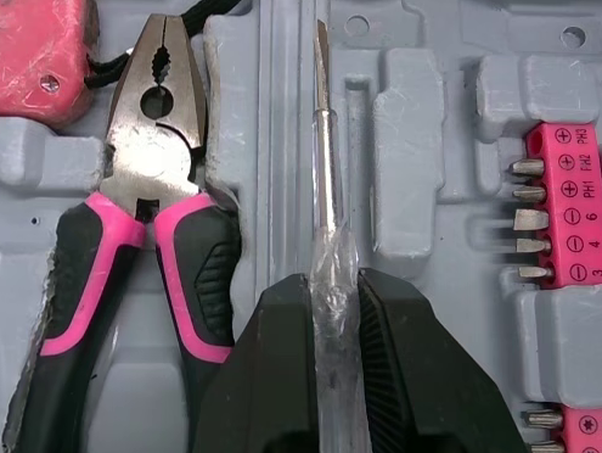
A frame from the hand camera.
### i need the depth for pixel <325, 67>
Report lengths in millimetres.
130mm or so.

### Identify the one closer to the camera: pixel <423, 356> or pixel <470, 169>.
Pixel <423, 356> is nearer the lens.

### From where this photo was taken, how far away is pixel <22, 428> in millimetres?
It's 111mm away.

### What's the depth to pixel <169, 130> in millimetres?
I'd say 128mm.

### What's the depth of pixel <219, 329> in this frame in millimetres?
117mm or so.

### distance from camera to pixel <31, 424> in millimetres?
Around 110mm.

